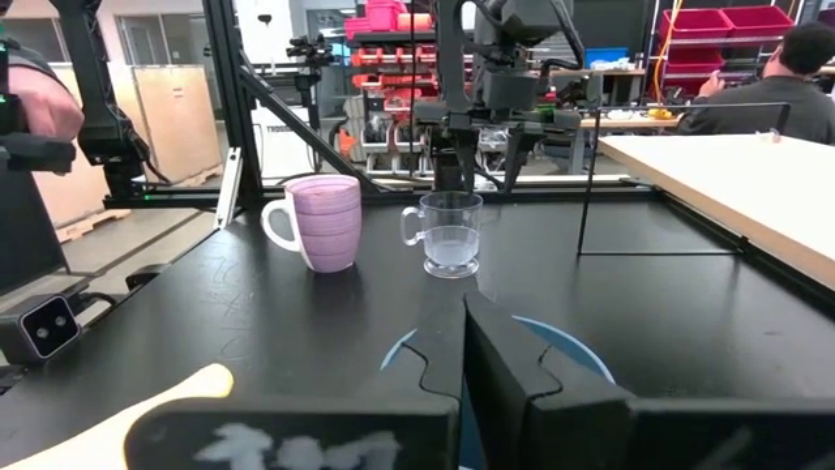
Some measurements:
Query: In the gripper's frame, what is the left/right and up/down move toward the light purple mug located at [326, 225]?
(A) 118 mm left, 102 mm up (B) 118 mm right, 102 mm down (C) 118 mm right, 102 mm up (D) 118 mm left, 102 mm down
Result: D
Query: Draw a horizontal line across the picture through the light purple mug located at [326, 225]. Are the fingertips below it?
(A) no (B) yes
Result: B
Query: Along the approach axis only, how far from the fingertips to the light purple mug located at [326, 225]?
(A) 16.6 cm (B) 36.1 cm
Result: B
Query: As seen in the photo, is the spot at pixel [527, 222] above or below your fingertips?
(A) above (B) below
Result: A
